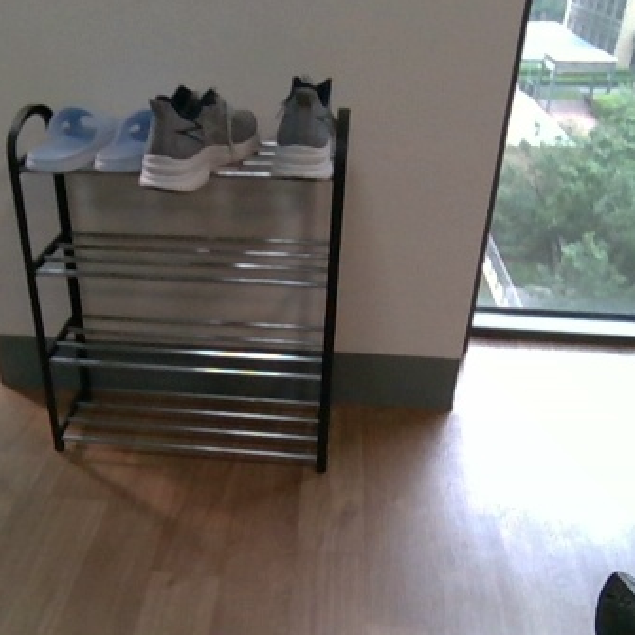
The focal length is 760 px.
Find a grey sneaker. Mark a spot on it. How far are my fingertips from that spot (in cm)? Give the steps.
Where the fingertips would meet: pixel (283, 591), depth ≈ 10.0 cm
Grey sneaker: pixel (306, 127), depth ≈ 110.0 cm
Ahead = object depth - fingertip depth = 110.0 - 10.0 = 100.0 cm
Right of the fingertips ≈ 11.2 cm
Down from the fingertips ≈ -45.2 cm
Straight-line distance = sqrt(ahead^2 + right^2 + down^2) = sqrt(100.0^2 + 11.2^2 + (-45.2)^2) = 110.3 cm
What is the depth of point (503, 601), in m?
1.070
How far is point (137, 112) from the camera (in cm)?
117.5
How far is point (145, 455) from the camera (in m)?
1.377
